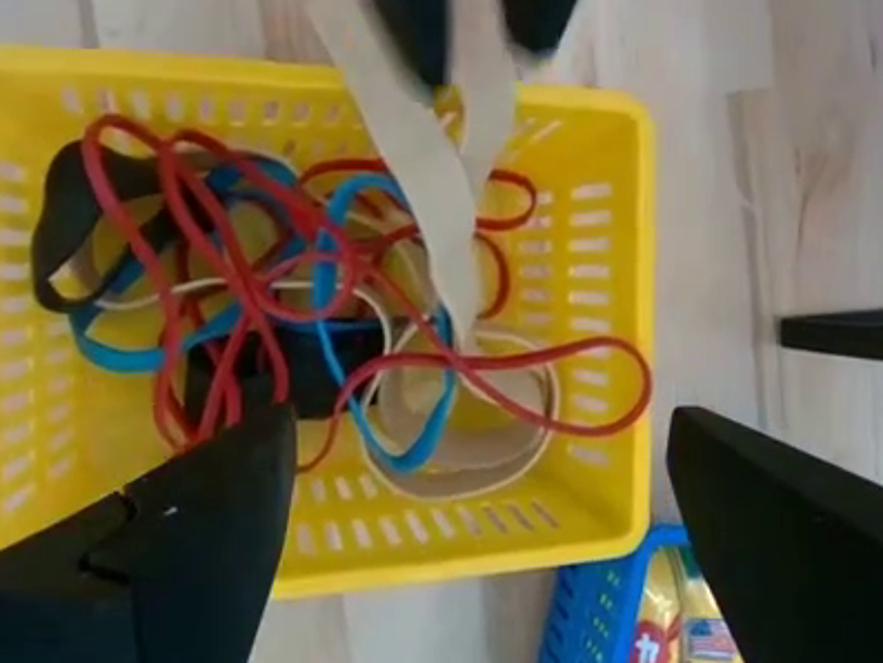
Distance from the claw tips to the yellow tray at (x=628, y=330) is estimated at 3.4 in.
